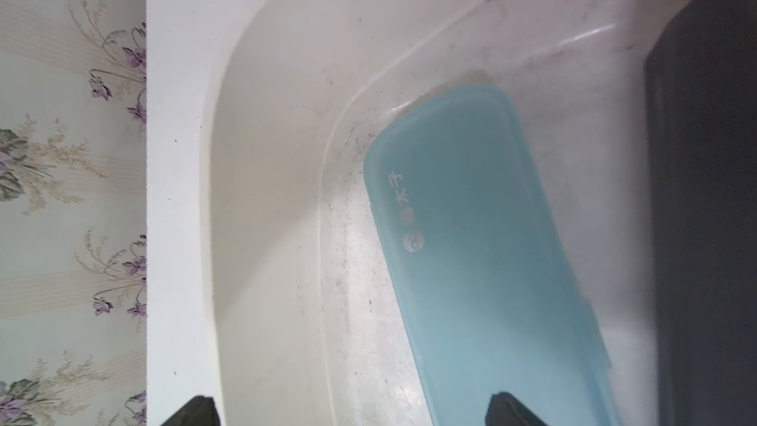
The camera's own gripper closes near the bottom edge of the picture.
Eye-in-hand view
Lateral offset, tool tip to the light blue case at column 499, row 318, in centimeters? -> right: 6.8
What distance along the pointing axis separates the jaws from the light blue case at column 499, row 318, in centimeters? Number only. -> 4.4
